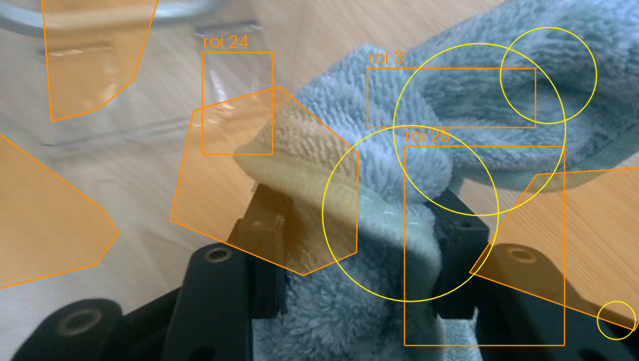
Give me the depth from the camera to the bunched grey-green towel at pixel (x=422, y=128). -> About 3.1 inches.
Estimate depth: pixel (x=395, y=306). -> About 3.2 inches.
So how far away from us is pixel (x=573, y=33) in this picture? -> About 2.7 inches.
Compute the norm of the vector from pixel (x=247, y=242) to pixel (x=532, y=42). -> About 3.0 inches.
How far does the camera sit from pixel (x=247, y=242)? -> About 2.8 inches.
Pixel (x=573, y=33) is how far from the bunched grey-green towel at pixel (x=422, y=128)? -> About 1.4 inches.
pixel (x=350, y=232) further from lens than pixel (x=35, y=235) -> No.
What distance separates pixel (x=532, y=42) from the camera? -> About 2.8 inches.
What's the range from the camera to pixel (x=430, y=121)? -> About 3.1 inches.
